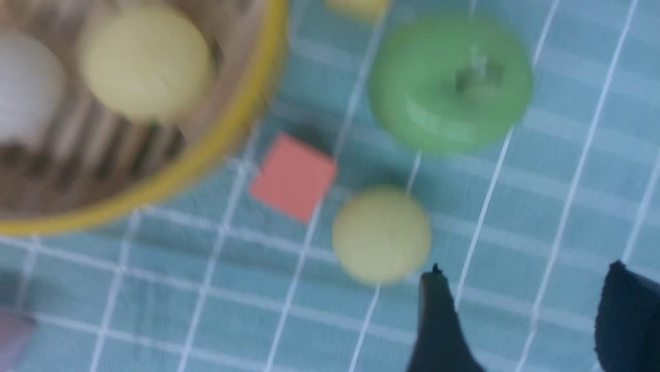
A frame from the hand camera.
I'd like to know the width of the orange cube near (292, 184). 3.7 centimeters.
Measure the straight-line distance from the green apple near (452, 76) to the orange cube near (292, 184). 9.8 centimeters.
Estimate depth: the orange cube near (292, 184). 25.0 centimeters.
